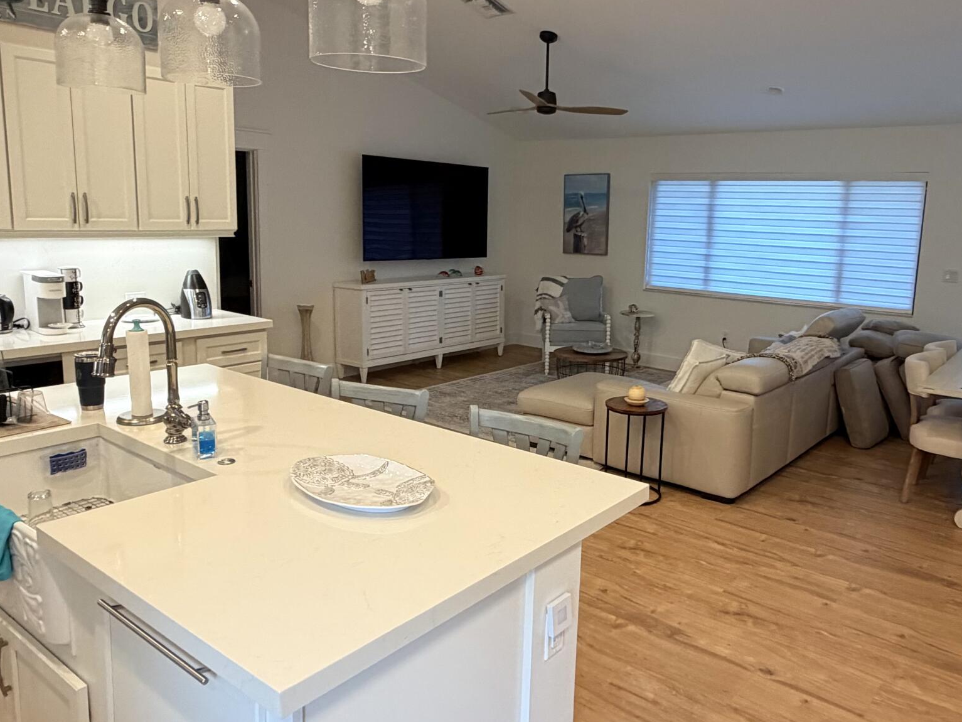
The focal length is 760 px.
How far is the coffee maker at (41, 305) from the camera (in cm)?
412.6
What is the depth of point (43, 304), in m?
4.057
